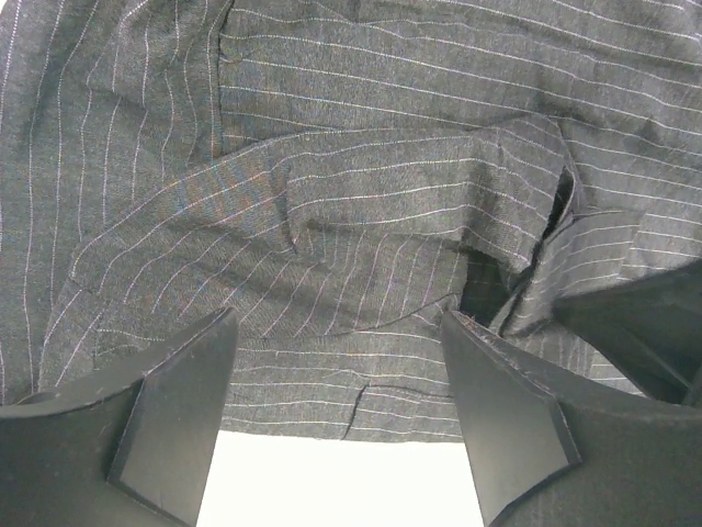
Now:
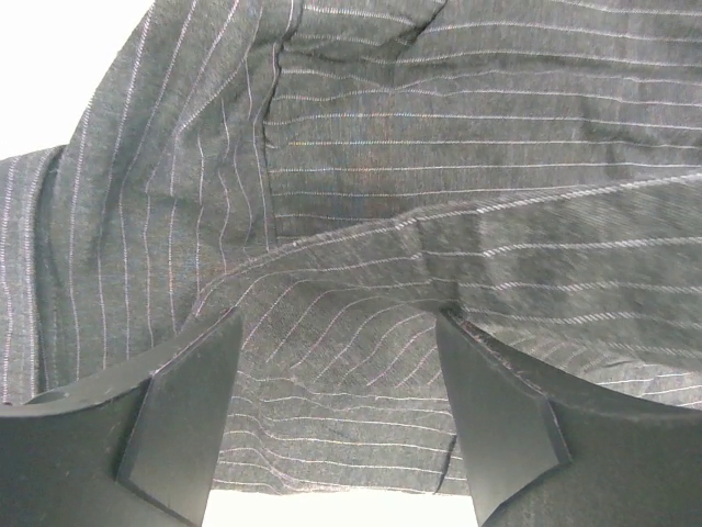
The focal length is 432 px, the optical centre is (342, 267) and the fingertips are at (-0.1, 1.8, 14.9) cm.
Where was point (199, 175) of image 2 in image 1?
[142, 70]
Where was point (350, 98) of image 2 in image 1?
[311, 23]
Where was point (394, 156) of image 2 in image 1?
[347, 90]
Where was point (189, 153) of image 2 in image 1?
[133, 44]
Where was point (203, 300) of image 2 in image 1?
[135, 209]
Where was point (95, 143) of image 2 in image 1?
[32, 15]
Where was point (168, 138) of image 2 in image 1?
[114, 27]
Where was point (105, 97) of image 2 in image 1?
out of view
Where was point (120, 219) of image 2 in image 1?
[57, 109]
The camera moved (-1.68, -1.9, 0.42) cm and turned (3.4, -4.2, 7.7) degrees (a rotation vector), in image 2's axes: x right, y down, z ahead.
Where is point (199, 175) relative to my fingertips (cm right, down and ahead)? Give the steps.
In image 1: (142, 70)
Lens distortion: small
Without the rotation = (142, 70) rotated by (-3.4, 4.2, -7.7) degrees = (162, 130)
Parallax in y = 130 − 175 = -45 px
Pixels from centre = 130 − 267 = -137 px
Depth = (focal length × move down − pixels from centre × move ahead) ÷ parallax = (432 × (-1.9) − (-137) × 0.42) ÷ (-45) = (-820.8 − (-57.54)) ÷ (-45) = -763.26 ÷ (-45) = 17.0 cm
Right of the camera = (x − centre x) × depth ÷ focal length = (199 − 342) × 17.0 ÷ 432 = -5.6 cm
Down from the camera = (y − centre y) × depth ÷ focal length = (175 − 267) × 17.0 ÷ 432 = -3.6 cm
Offset = (right, down, depth) − fingertips = (-5.6, -3.6, 17.0) − (-0.1, 1.8, 14.9) = (-5.5, -5.4, 2.1) cm
Would the fingertips close on that exact spot? no
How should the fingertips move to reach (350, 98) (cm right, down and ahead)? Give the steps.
In image 1: (311, 23)
Lens distortion: small
Without the rotation = (311, 23) rotated by (-3.4, 4.2, -7.7) degrees = (314, 61)
Parallax in y = 61 − 98 = -37 px
Pixels from centre = 61 − 267 = -206 px
Depth = (focal length × move down − pixels from centre × move ahead) ÷ parallax = (432 × (-1.9) − (-206) × 0.42) ÷ (-37) = (-820.8 − (-86.52)) ÷ (-37) = -734.28 ÷ (-37) = 19.8 cm
Right of the camera = (x − centre x) × depth ÷ focal length = (350 − 342) × 19.8 ÷ 432 = 0.4 cm
Down from the camera = (y − centre y) × depth ÷ focal length = (98 − 267) × 19.8 ÷ 432 = -7.7 cm
Offset = (right, down, depth) − fingertips = (0.4, -7.7, 19.8) − (-0.1, 1.8, 14.9) = (0.5, -9.5, 4.9) cm
Would the fingertips close on that exact spot? no
